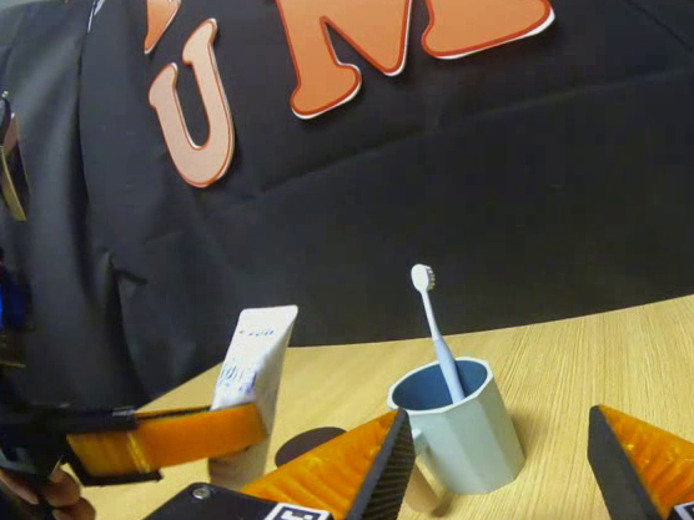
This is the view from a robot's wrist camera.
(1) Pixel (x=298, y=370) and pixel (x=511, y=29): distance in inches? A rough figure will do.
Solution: 25 inches.
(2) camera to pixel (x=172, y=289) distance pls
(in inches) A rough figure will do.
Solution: 32 inches.
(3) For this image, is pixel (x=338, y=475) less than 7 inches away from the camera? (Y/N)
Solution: Y.
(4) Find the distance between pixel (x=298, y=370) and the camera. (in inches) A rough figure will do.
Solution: 26 inches.
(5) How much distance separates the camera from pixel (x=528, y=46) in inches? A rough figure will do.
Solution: 13 inches.
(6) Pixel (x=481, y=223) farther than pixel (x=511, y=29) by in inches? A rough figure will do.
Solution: 5 inches.
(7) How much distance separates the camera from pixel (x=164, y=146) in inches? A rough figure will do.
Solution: 30 inches.
